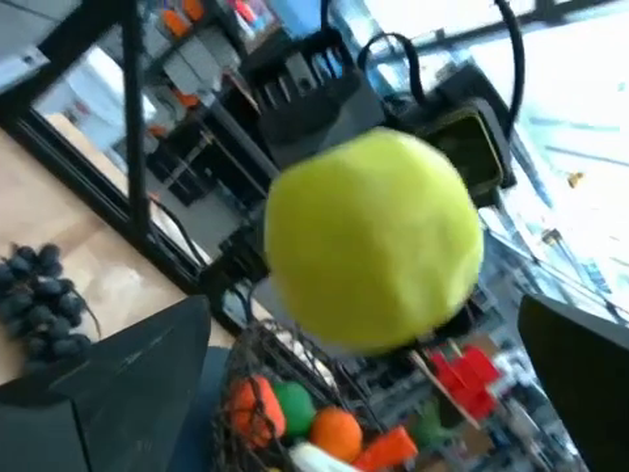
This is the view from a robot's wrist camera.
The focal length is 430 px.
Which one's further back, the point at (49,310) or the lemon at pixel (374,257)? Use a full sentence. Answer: Ranking the point at (49,310) and the lemon at pixel (374,257) by depth, the farther comes out as the point at (49,310).
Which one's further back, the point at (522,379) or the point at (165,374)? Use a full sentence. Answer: Ranking the point at (522,379) and the point at (165,374) by depth, the farther comes out as the point at (522,379).
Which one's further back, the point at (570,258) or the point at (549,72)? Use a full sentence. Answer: Ranking the point at (570,258) and the point at (549,72) by depth, the farther comes out as the point at (570,258).
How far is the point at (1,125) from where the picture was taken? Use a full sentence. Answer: Relative to the camera, the point at (1,125) sits at a depth of 53.2 centimeters.
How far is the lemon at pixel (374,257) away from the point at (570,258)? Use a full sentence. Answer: Between the lemon at pixel (374,257) and the point at (570,258), the distance is 546.3 centimeters.
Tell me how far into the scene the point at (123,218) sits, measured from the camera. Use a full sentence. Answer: Measured from the camera, the point at (123,218) is 59.1 centimeters away.
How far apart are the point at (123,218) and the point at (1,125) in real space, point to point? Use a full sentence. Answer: The straight-line distance between the point at (123,218) and the point at (1,125) is 18.0 centimeters.
